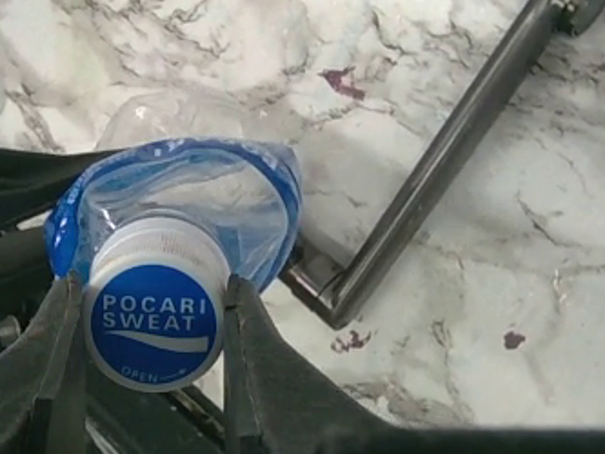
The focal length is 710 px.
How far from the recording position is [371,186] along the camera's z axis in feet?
1.20

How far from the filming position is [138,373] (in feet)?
0.44

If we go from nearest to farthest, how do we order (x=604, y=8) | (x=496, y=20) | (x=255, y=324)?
(x=255, y=324), (x=604, y=8), (x=496, y=20)

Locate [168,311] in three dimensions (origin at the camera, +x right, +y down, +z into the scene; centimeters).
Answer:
(-2.5, 1.6, 13.1)

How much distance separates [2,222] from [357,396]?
0.754 ft

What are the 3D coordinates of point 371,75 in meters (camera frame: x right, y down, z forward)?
(0.033, -0.075, 0.359)

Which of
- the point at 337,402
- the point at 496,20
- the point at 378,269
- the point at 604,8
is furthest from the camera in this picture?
the point at 378,269

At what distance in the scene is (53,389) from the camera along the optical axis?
8.6 centimetres

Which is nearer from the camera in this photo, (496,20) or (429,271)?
(496,20)

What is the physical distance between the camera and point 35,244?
0.23 meters

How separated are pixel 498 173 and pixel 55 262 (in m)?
0.21

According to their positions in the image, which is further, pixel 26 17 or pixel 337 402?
pixel 26 17

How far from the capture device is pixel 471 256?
344mm

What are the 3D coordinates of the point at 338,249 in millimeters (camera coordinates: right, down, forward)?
(18, 12, 380)

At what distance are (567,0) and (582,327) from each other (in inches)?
5.33

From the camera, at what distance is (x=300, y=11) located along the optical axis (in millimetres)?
375

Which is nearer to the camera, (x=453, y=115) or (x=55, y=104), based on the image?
(x=453, y=115)

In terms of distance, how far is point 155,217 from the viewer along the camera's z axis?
15.4 centimetres

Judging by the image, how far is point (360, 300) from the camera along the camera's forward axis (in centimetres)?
35.5

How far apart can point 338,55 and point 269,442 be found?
1.042 feet

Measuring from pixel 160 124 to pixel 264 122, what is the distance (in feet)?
0.26

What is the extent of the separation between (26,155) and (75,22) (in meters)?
0.26

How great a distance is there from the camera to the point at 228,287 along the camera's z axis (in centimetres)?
13.6
